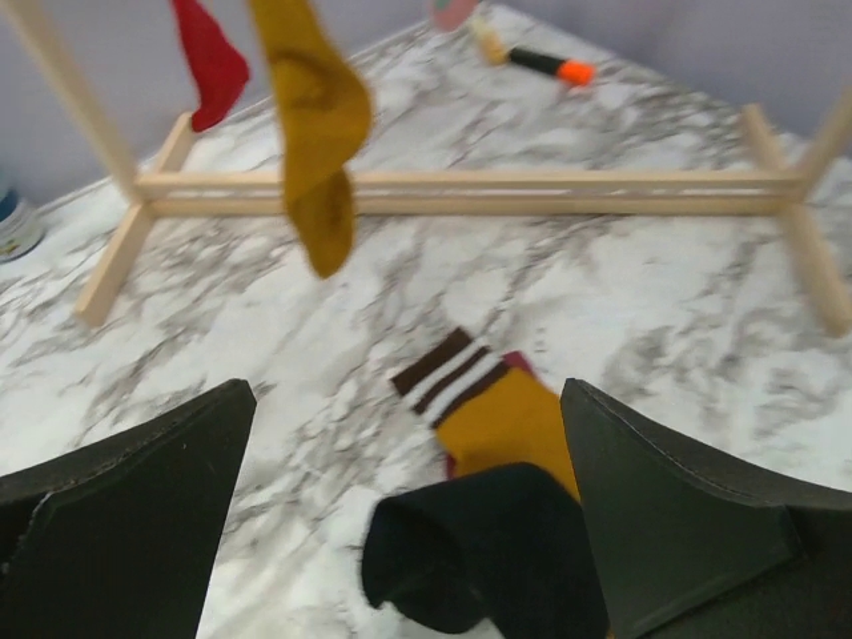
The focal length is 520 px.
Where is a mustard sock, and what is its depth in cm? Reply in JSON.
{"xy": [321, 96], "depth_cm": 23.1}
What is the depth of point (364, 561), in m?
0.23
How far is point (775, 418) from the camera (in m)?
0.36
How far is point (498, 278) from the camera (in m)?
0.44
